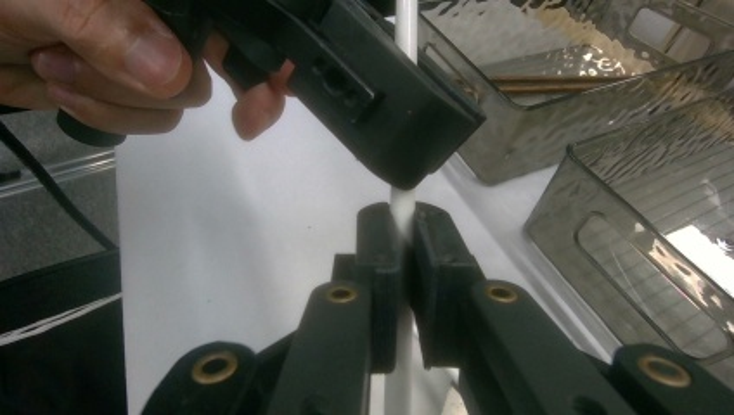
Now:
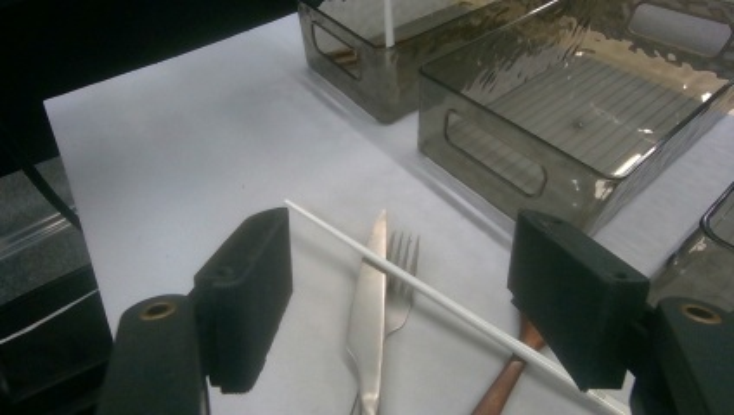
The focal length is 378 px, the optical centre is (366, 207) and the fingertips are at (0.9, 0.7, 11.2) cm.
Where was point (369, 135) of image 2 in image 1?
[466, 195]
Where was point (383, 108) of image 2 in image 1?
[489, 165]
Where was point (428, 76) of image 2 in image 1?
[578, 162]
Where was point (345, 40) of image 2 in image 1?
[457, 68]
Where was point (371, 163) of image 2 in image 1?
[466, 235]
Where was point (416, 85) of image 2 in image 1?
[539, 148]
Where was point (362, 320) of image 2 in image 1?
out of view
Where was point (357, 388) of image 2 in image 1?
out of view
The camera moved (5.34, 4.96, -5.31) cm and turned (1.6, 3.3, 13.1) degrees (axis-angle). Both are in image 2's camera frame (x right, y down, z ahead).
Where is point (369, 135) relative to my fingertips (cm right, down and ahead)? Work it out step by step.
In image 1: (466, 195)
Lens distortion: small
Without the rotation = (466, 195) rotated by (-1.6, -3.3, -13.1) degrees = (439, 186)
Shift in x = 439 - 369 = 70 px
Pixels from centre = 439 - 366 = 73 px
Depth = (focal length × move right - pixels from centre × move ahead) / shift = (378 × 5.34 - 73 × (-5.31)) / 70 = (2018.52 - (-387.63)) / 70 = 2406.15 / 70 = 34.4 cm
Right of the camera = (x - centre x) × depth / focal length = (369 - 366) × 34.4 / 378 = 0.3 cm
Down from the camera = (y - centre y) × depth / focal length = (135 - 207) × 34.4 / 378 = -6.6 cm
From the fingertips = (right, down, depth) - fingertips = (0.3, -6.6, 34.4) - (0.9, 0.7, 11.2) = (-0.6, -7.3, 23.2) cm
Between the fingers? no
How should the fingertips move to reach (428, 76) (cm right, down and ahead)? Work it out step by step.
In image 1: (578, 162)
Lens distortion: small
Without the rotation = (578, 162) rotated by (-1.6, -3.3, -13.1) degrees = (536, 131)
Shift in x = 536 - 428 = 108 px
Pixels from centre = 536 - 366 = 170 px
Depth = (focal length × move right - pixels from centre × move ahead) / shift = (378 × 5.34 - 170 × (-5.31)) / 108 = (2018.52 - (-902.7)) / 108 = 2921.22 / 108 = 27.0 cm
Right of the camera = (x - centre x) × depth / focal length = (428 - 366) × 27.0 / 378 = 4.4 cm
Down from the camera = (y - centre y) × depth / focal length = (76 - 207) × 27.0 / 378 = -9.4 cm
From the fingertips = (right, down, depth) - fingertips = (4.4, -9.4, 27.0) - (0.9, 0.7, 11.2) = (3.5, -10.1, 15.8) cm
Between the fingers? no
